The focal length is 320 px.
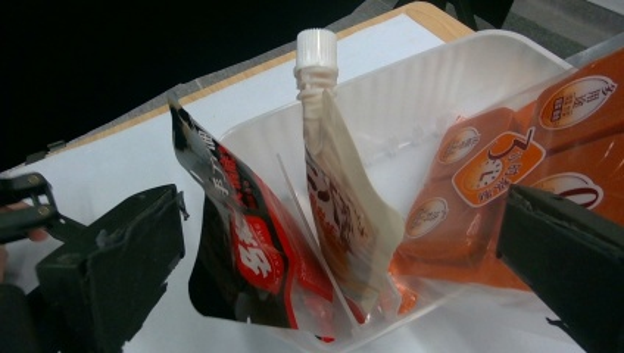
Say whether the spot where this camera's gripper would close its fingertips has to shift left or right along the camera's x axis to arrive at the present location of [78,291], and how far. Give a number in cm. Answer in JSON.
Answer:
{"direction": "left", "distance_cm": 4.8}

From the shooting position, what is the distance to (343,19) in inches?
53.74

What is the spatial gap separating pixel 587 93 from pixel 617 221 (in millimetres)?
87

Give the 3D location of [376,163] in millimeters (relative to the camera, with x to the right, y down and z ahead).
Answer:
(59, -12, 290)

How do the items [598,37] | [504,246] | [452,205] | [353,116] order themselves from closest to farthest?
1. [504,246]
2. [452,205]
3. [353,116]
4. [598,37]

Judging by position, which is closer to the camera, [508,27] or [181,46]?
[181,46]

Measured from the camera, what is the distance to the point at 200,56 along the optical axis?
44.71 inches

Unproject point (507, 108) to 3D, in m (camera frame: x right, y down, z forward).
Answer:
(0.140, -0.049, 0.226)

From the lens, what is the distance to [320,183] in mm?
157

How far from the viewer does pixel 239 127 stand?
211 millimetres

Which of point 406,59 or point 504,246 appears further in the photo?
point 406,59

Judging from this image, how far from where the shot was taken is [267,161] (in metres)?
0.24

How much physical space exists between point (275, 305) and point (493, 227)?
4.74 inches

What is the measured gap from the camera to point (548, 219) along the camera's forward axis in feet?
0.23

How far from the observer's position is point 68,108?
39.40 inches

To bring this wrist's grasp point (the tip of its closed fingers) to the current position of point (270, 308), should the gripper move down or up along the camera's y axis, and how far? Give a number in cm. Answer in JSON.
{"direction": "down", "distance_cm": 4.3}

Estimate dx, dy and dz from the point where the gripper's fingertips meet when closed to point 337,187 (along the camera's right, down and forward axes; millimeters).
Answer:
(2, -4, 13)

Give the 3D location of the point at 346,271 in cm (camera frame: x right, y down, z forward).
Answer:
(1.9, 4.9, 16.5)

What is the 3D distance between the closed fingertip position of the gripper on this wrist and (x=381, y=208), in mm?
28

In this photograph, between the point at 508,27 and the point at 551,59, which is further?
the point at 508,27

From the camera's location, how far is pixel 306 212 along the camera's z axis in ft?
0.88

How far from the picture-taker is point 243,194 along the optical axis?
164 millimetres

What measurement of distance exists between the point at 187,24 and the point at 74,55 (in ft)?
1.10

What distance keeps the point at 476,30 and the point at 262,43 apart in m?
0.81

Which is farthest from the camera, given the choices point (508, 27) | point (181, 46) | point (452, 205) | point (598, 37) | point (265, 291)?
point (508, 27)

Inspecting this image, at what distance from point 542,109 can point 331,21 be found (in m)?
1.31

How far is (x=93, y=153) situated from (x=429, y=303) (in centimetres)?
35.7
